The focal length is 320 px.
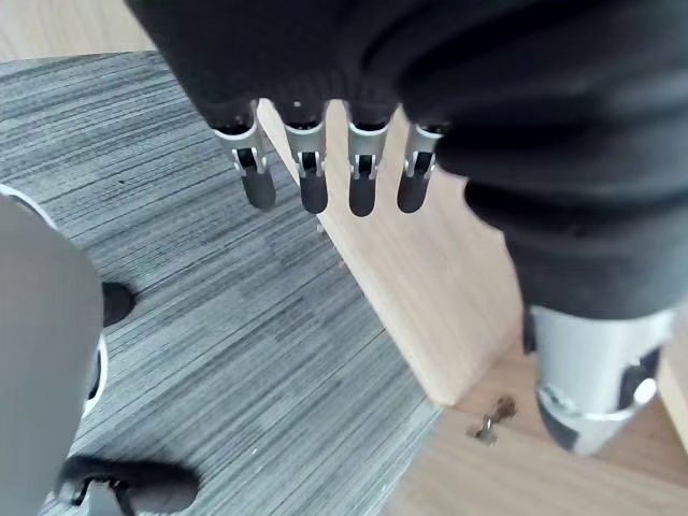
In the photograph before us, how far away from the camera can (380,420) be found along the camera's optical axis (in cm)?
66.5

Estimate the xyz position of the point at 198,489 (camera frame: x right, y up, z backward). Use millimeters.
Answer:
(-245, -350, -516)

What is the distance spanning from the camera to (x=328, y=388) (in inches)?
24.66

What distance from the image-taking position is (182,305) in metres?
0.536

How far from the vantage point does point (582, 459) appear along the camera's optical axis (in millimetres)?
443

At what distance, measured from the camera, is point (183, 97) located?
577 millimetres

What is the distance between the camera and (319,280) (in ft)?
2.122

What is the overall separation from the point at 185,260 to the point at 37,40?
0.345m

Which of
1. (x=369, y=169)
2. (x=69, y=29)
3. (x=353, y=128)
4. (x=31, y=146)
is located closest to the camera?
(x=353, y=128)

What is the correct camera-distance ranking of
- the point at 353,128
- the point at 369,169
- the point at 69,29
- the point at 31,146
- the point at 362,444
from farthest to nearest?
the point at 362,444
the point at 31,146
the point at 69,29
the point at 369,169
the point at 353,128

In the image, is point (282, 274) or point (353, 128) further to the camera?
point (282, 274)

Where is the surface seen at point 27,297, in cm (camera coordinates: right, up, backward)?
(-14.7, -1.3, -14.6)

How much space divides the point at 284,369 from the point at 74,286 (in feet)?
1.501

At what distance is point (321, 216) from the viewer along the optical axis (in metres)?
0.634

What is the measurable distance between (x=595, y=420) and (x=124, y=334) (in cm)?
59.3

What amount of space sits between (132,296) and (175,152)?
25.1cm

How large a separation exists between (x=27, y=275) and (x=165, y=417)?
0.451m

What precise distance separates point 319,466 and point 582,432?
63.6cm

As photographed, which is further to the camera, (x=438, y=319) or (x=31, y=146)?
(x=438, y=319)

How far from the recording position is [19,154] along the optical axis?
47.0 cm

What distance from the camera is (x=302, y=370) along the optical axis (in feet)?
1.996

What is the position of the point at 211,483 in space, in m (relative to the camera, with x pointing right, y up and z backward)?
(-0.228, -0.345, -0.524)

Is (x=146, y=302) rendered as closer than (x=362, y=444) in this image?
Yes
